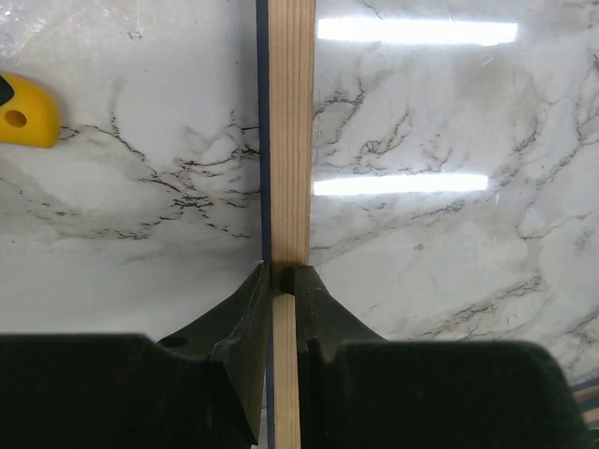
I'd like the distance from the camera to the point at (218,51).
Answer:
About 12.8 cm.
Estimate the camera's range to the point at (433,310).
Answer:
About 21.4 cm.
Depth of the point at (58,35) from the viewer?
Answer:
About 11.3 cm.
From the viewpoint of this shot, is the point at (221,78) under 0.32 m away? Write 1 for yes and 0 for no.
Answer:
1
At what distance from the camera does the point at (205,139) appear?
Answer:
About 13.8 cm.
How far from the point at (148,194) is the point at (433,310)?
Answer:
About 16.6 cm.
